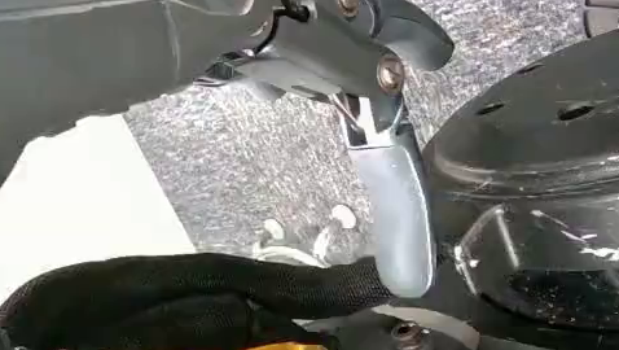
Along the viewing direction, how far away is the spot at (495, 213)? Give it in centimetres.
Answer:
11.2 centimeters.
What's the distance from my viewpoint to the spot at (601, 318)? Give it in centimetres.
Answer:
The camera is 11.1 centimeters from the spot at (601, 318).
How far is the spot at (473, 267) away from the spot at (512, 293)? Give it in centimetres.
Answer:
Straight line: 2.1 centimeters.
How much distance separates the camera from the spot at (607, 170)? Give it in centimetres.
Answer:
About 10.0 centimeters.
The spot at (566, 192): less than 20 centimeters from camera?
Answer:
Yes.
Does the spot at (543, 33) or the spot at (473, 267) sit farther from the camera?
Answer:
The more distant is the spot at (543, 33).
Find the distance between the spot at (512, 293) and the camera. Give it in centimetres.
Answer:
Somewhere near 12.7 centimeters.
